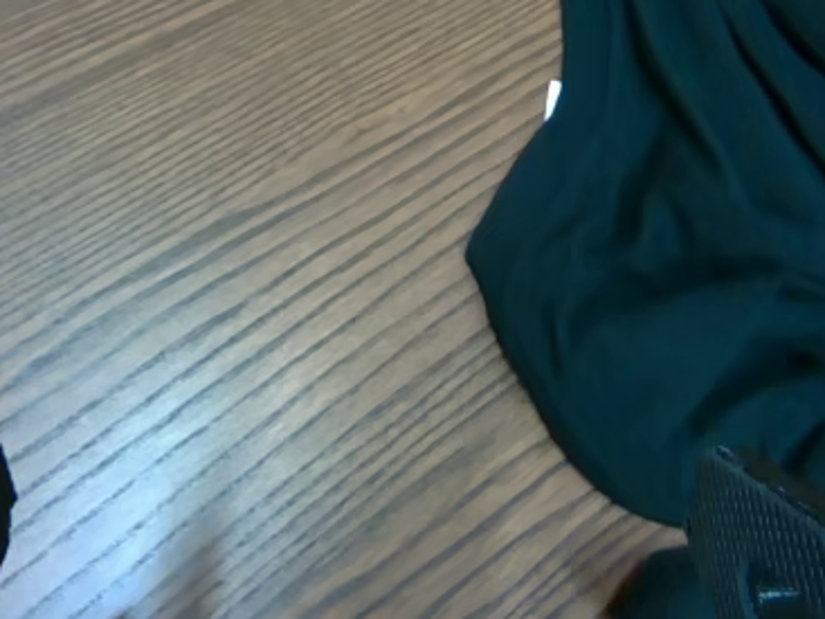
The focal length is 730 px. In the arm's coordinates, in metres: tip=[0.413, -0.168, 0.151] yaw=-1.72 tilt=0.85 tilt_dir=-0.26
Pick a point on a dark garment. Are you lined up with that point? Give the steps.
Dark garment: pixel (772, 253)
Going straight down, the gripper lands at: (288, 510)
Error right in the picture ≈ 0.177 m
Error up in the picture ≈ 0.091 m
Picture right, in the arm's axes = (cos(yaw), sin(yaw)) = (cos(-1.72), sin(-1.72)) = (-0.149, -0.989)
Picture up, in the arm's axes = (-sin(yaw), cos(yaw)) = (0.989, -0.149)
Move = error right · picture right + error up · picture up = 0.177 · (-0.149, -0.989) + 0.091 · (0.989, -0.149) = (0.064, -0.189) m
Target = tip + move = (0.413, -0.168) + (0.064, -0.189) = (0.477, -0.357) m
Length of the move = √(0.064² + (-0.189)²) = 0.200 m
Lined up (within 0.02 m)? 0.200 ≥ 0.02, so no
